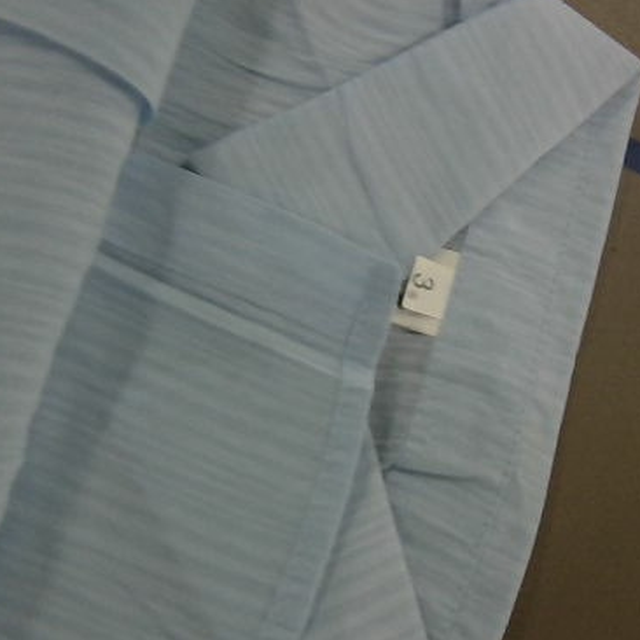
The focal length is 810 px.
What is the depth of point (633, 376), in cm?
23.2
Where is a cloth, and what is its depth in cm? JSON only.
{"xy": [147, 486], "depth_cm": 19.5}
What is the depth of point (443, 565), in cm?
20.8
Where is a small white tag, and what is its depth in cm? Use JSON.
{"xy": [427, 291], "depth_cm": 22.0}
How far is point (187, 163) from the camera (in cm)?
21.2
